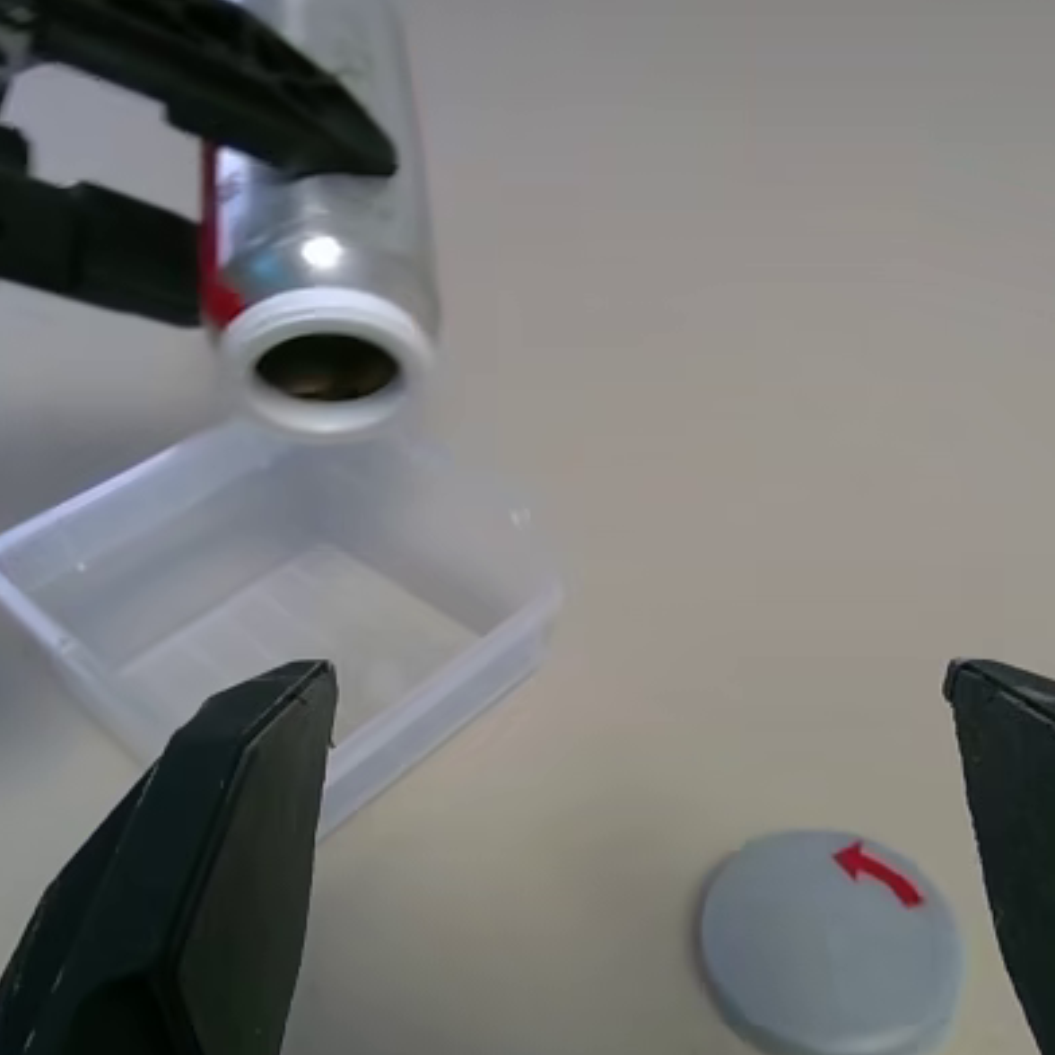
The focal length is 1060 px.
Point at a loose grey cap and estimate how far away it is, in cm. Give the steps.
Pixel: (830, 946)
Opposite edges: (692, 943), (961, 960)
Apparent size = sqrt((961 - 692)^2 + (960 - 943)^2) = 270 px
True size ≈ 5.0 cm
Depth = focal length * true size / apparent size = 1060 * 5.0 / 270 = 19.6 cm
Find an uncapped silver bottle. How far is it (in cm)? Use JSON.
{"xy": [310, 235], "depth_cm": 22.2}
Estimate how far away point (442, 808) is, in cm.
23.5
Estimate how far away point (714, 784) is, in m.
0.23
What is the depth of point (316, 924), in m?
0.22
